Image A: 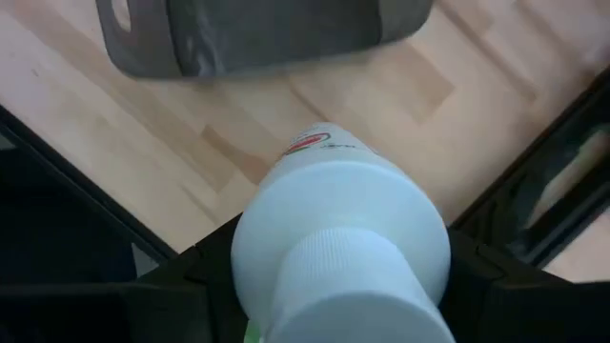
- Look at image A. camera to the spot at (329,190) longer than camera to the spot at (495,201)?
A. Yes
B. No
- B. No
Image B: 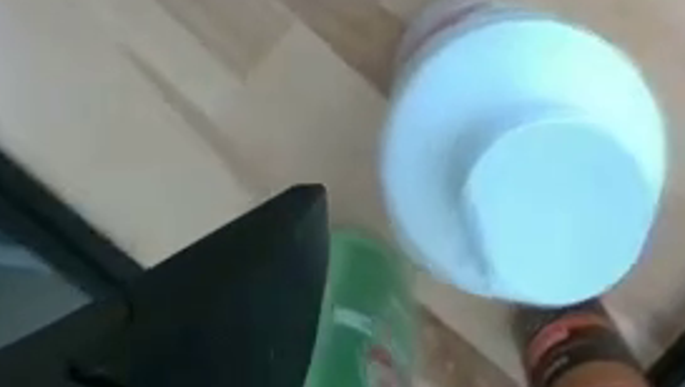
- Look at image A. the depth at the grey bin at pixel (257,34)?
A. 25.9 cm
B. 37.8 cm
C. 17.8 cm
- A. 25.9 cm
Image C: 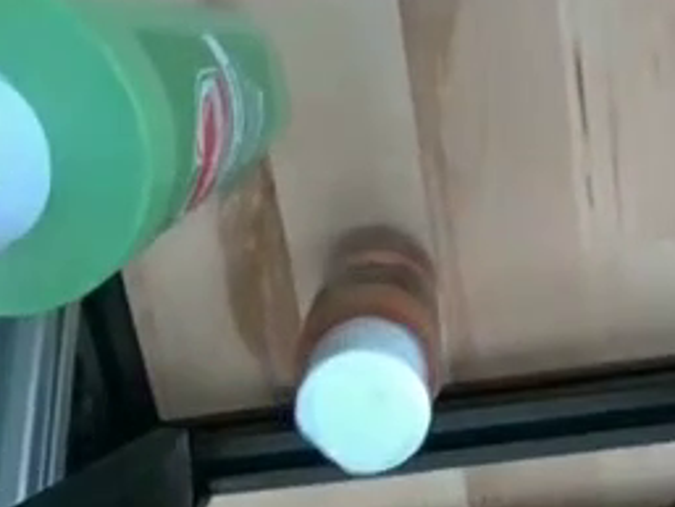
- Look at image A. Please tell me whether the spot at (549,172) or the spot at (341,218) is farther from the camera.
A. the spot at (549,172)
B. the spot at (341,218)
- A. the spot at (549,172)
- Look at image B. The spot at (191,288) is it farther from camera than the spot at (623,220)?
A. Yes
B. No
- B. No
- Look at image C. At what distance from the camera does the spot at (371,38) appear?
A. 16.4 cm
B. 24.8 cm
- B. 24.8 cm
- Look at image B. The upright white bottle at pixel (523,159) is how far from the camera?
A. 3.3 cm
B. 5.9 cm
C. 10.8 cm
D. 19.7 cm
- C. 10.8 cm
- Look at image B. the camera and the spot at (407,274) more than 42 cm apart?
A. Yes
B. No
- B. No
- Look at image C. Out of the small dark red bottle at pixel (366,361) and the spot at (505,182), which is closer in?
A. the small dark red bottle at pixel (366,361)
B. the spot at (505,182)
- A. the small dark red bottle at pixel (366,361)
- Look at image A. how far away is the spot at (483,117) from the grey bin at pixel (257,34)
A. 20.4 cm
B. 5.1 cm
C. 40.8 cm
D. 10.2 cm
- A. 20.4 cm
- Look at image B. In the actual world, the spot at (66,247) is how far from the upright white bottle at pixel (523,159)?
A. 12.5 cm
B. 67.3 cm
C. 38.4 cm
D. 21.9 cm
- D. 21.9 cm
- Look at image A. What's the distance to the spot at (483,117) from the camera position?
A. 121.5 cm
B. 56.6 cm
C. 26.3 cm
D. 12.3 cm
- C. 26.3 cm
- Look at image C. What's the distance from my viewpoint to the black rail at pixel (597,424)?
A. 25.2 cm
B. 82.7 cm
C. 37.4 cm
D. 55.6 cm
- A. 25.2 cm
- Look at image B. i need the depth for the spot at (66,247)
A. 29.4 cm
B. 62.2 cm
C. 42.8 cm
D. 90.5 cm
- A. 29.4 cm
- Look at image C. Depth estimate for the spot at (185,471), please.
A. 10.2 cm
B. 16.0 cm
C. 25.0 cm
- A. 10.2 cm
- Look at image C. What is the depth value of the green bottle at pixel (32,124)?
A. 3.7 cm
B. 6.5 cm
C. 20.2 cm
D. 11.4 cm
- D. 11.4 cm
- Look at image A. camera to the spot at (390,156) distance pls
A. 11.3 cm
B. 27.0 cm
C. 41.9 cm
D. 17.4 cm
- B. 27.0 cm
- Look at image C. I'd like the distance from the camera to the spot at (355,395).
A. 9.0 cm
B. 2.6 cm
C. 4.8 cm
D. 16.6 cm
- D. 16.6 cm
